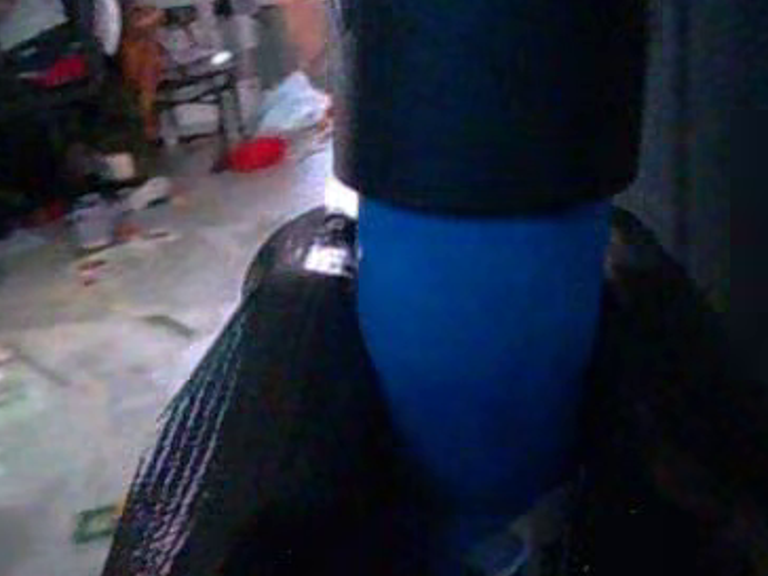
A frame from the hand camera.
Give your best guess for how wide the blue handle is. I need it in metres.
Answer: I'd say 0.016m.
